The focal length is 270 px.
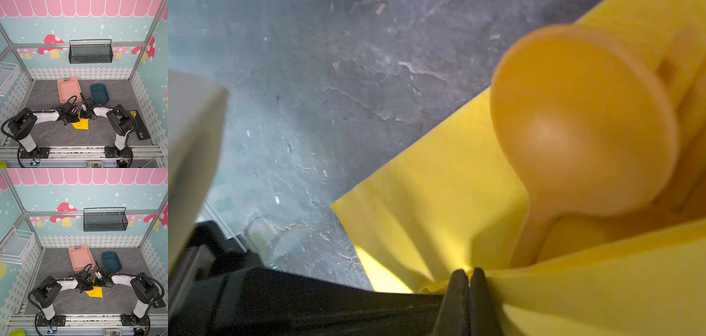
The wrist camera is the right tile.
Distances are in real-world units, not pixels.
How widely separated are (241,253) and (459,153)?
107 mm

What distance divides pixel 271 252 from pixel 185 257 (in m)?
0.228

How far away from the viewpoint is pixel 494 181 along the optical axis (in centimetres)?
8.6

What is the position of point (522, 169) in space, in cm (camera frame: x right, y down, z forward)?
(2.4, 0.0, 7.1)

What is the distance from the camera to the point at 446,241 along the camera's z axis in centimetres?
11.3

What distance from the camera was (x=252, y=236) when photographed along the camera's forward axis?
0.359 metres

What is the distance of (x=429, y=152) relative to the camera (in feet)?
0.342

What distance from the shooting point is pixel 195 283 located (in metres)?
0.102

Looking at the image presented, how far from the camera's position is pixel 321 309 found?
10.0 cm

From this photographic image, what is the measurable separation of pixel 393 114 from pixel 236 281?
0.073 metres

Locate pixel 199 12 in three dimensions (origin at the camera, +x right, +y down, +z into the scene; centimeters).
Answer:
(-20.2, -12.7, 24.3)

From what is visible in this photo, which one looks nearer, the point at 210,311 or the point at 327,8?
the point at 210,311

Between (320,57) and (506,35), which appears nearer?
(506,35)

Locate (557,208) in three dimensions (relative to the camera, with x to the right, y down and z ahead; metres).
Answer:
(0.032, 0.010, 0.068)

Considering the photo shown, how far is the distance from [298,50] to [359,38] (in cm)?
5.7

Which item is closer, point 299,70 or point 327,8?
point 327,8

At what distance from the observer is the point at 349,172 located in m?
0.153

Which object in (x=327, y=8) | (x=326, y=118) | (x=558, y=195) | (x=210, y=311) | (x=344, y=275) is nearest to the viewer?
(x=558, y=195)

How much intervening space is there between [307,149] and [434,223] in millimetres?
110

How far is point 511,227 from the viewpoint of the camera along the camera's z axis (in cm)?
8.7

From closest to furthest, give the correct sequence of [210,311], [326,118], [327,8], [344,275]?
[210,311] → [327,8] → [326,118] → [344,275]

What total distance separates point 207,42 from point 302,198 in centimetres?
17.0

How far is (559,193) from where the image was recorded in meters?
0.066
